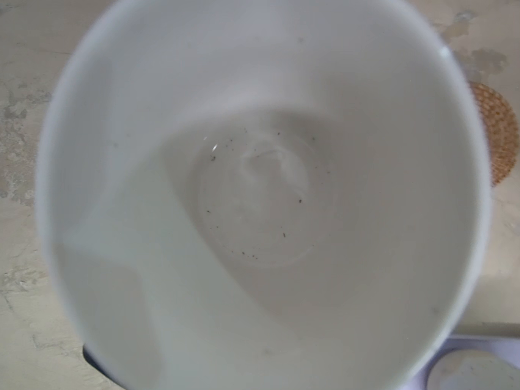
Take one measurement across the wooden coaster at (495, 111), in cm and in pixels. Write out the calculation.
Physical size ≈ 8.5 cm
Edge pixels: (490, 87), (509, 173)
Size in the image = sqrt((509 - 490)^2 + (173 - 87)^2) = 88 px
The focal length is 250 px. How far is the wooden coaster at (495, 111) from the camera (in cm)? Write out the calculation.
Distance = focal length * physical size / size in the image = 250 * 8.5 / 88 = 24.1 cm
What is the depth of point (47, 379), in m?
0.27
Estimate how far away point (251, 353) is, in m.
0.07
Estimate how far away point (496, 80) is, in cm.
26.5
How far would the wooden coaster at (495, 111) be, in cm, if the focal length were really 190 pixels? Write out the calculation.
Distance = focal length * physical size / size in the image = 190 * 8.5 / 88 = 18.4 cm
